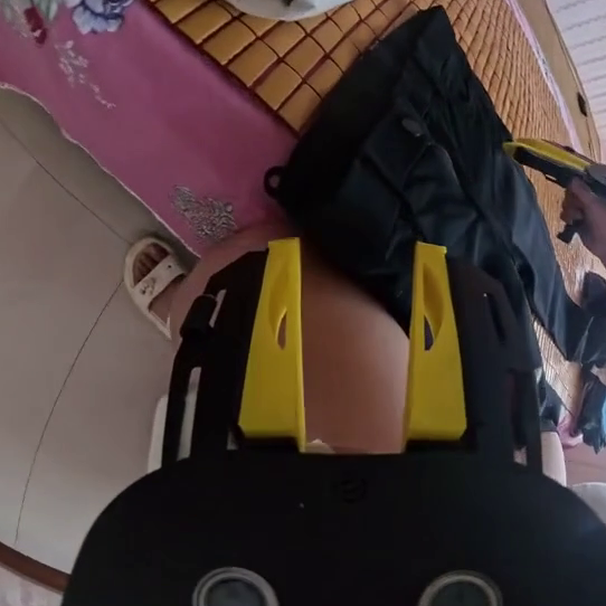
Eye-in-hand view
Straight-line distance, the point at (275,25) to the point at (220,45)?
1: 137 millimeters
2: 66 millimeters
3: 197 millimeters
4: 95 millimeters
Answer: 2
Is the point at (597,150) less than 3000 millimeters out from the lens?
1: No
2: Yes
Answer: 2
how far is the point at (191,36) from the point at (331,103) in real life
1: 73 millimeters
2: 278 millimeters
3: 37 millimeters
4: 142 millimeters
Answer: 4
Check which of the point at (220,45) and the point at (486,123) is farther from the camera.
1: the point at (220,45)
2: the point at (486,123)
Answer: 2
